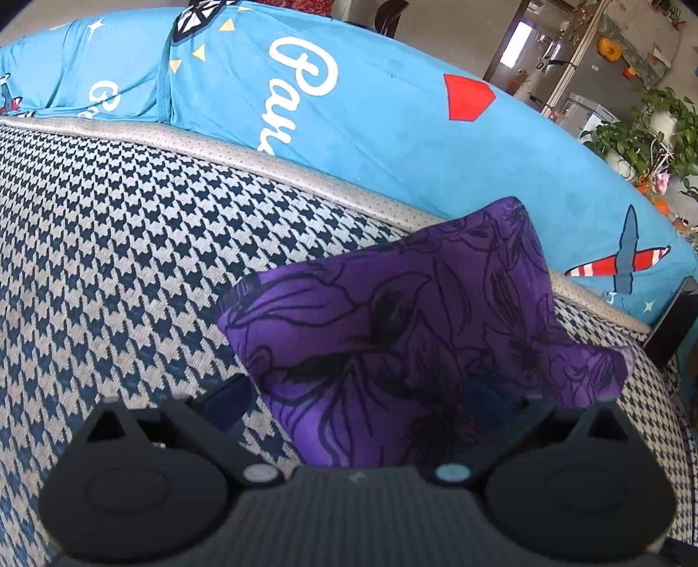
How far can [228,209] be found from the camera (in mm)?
265

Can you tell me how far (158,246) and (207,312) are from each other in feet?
0.251

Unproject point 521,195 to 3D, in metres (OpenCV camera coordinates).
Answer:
(0.187, -0.120, 0.320)

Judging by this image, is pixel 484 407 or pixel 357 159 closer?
pixel 484 407

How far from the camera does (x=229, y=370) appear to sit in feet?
0.619

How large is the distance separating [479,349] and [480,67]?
13.864 feet

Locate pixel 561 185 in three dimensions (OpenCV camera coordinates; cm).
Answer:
(23.8, -13.5, 30.7)

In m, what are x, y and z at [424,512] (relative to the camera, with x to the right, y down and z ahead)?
(0.012, 0.038, 0.049)

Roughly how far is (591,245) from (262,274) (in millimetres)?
395

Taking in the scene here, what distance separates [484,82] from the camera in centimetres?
27.9

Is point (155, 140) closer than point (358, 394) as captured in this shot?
No

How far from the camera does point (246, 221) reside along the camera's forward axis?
26.2 cm

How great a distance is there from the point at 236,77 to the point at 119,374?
0.311 m

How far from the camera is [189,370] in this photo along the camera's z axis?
0.590ft

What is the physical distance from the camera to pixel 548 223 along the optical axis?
0.332 meters

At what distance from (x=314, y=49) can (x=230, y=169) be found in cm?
15.6

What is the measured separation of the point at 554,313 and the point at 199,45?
457 mm

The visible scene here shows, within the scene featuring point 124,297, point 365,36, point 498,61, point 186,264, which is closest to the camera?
point 124,297

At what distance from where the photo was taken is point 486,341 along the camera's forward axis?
20.1cm

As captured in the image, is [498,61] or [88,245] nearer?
[88,245]

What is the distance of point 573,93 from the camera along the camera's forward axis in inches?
52.83

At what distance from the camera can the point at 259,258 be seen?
243 mm

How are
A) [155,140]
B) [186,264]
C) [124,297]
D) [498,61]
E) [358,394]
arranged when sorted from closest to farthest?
[358,394]
[124,297]
[186,264]
[155,140]
[498,61]
